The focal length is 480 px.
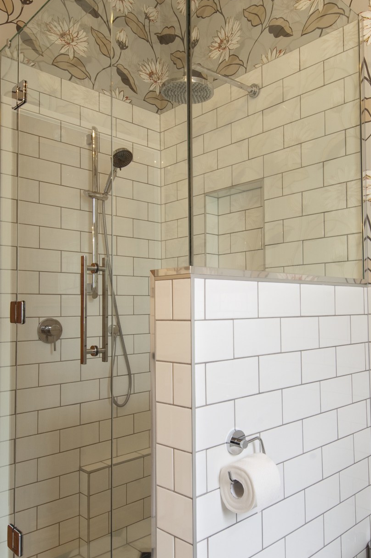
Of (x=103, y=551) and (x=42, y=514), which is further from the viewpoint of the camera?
(x=42, y=514)

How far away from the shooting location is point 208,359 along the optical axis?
1134 millimetres

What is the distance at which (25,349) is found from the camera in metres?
1.93

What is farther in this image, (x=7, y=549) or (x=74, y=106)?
(x=7, y=549)

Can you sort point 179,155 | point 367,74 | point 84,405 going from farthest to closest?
point 367,74
point 84,405
point 179,155

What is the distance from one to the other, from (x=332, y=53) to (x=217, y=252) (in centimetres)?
102

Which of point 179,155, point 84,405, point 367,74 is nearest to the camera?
point 179,155

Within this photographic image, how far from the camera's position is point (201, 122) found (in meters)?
1.18

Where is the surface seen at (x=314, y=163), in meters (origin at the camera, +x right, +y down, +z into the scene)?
(0.44, -0.39, 1.61)

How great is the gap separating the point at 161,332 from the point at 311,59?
1111 millimetres

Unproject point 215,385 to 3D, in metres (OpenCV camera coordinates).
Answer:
(0.07, 0.26, 1.15)

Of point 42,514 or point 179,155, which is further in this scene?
point 42,514

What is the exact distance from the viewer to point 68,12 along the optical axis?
1676 millimetres

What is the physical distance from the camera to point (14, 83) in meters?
2.07

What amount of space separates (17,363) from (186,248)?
1150mm

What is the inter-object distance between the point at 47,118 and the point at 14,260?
61 cm

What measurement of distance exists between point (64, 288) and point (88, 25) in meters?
0.84

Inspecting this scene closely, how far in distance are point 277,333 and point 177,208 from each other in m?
0.46

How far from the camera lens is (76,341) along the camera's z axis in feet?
5.12

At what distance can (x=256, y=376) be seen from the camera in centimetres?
127

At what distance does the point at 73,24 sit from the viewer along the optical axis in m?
1.63

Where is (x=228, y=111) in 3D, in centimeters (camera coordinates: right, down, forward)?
(12, -45, 128)

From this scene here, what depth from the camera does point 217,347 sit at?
116 cm
